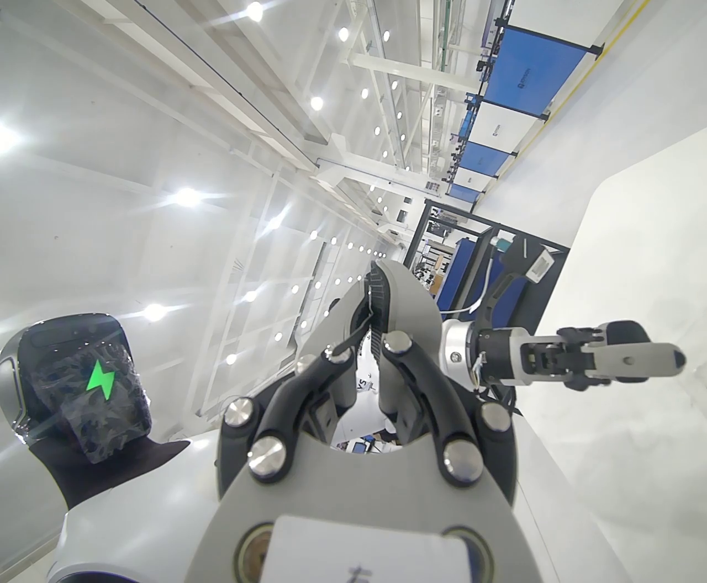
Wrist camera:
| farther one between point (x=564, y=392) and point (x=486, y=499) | Point (x=564, y=392). |
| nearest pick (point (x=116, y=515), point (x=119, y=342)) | Point (x=116, y=515). |
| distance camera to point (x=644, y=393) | 33.4cm. |
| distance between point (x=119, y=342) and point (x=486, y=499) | 56.0cm. |
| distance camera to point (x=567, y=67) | 309.4cm. |
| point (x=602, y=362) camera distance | 21.6cm. |
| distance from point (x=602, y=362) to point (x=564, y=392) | 36.3cm. |
